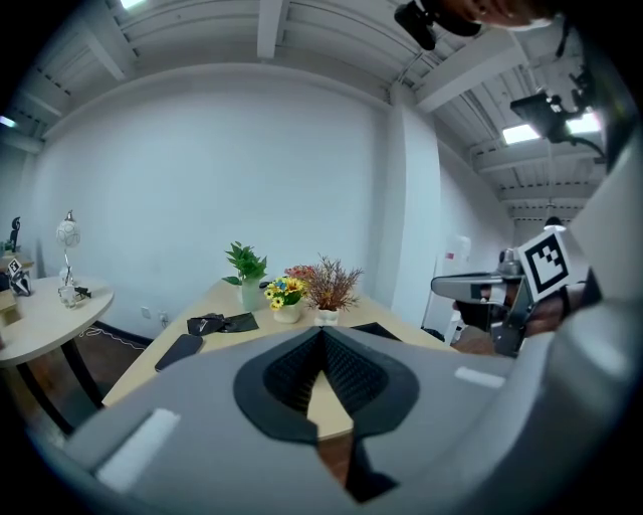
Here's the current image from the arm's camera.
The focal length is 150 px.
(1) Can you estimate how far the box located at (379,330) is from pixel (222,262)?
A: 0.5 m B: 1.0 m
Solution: B
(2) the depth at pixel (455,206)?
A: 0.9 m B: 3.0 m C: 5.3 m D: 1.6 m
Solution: D
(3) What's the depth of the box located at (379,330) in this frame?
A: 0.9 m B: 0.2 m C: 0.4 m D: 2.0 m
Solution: C
